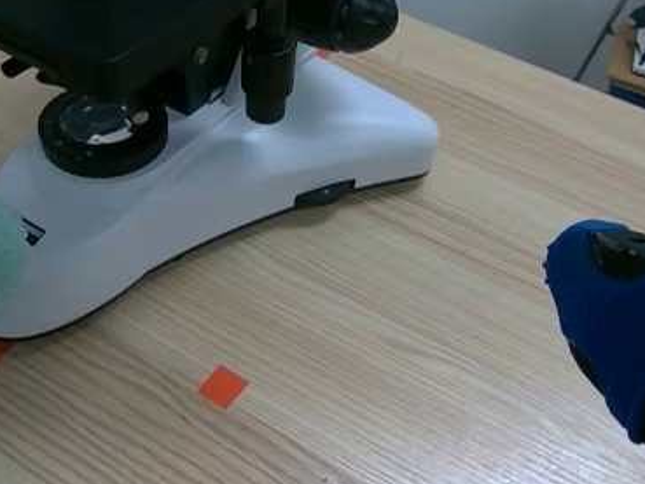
Pixel 317,89 is at a depth of 0.429 m.
Pixel 215,406 is at a depth of 0.346 m.
Pixel 406,273 is at a depth of 0.417 m.
Pixel 222,460 is at a depth of 0.329 m.
Pixel 70,70 is at a depth of 0.228 m.
Pixel 168,172 is at a depth of 0.354 m.
As far as I can tell, pixel 422,378 is 0.370 m from the camera.
From pixel 406,273 to pixel 70,70 it is 0.244 m.
